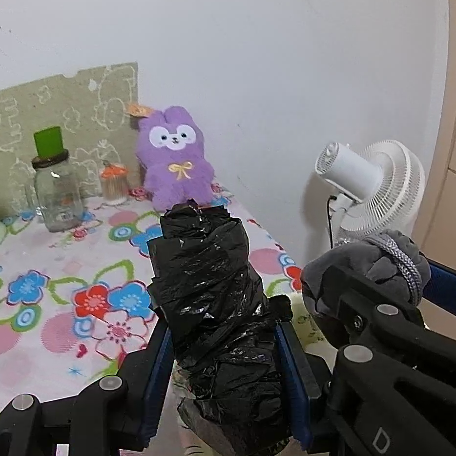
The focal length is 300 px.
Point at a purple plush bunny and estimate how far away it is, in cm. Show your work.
Pixel: (179, 173)
Edge pixels: (144, 165), (204, 152)
Size in pixels = sqrt((204 - 144)^2 + (165 - 152)^2) = 61 px
Real size: about 11.7 cm
Depth = focal length * real size / size in pixels = 300 * 11.7 / 61 = 57.5 cm
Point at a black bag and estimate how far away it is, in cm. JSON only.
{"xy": [207, 290], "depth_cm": 10.3}
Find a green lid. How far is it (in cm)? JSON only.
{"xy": [49, 138], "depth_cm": 42.0}
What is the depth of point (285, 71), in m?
0.62
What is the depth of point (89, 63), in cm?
47.4
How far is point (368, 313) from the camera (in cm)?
8.5
